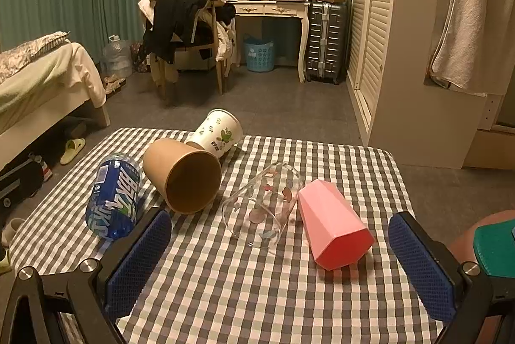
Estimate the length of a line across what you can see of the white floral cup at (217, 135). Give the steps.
True size: about 6.1 cm
Edge pixels: (202, 122), (231, 147)
Apparent size = sqrt((231 - 202)^2 + (147 - 122)^2) = 38 px
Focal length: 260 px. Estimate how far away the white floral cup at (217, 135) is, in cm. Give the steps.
Distance from the camera = focal length * true size / apparent size = 260 * 6.1 / 38 = 41.7 cm
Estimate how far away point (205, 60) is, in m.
2.276
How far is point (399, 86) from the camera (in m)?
1.064
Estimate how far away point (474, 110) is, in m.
1.050
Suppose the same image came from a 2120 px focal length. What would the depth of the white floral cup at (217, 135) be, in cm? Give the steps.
Distance from the camera = focal length * true size / apparent size = 2120 * 6.1 / 38 = 340.3 cm
